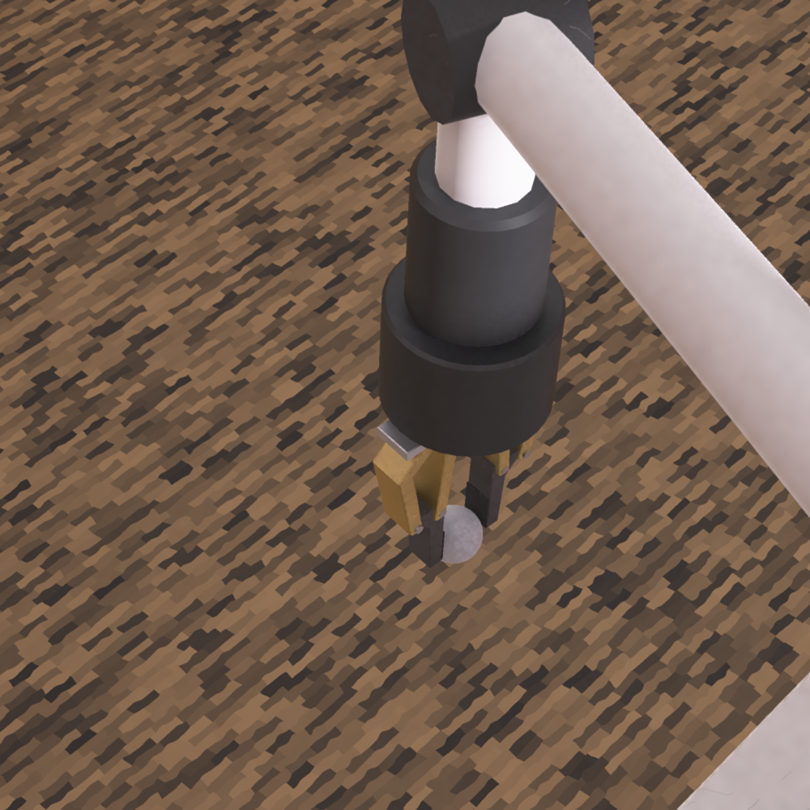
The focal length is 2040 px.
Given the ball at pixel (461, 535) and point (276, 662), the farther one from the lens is point (276, 662).
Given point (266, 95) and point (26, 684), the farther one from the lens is point (266, 95).
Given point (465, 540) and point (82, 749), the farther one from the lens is point (82, 749).
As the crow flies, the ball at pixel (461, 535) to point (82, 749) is 1.18 m.
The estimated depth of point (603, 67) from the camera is 2.88 m.
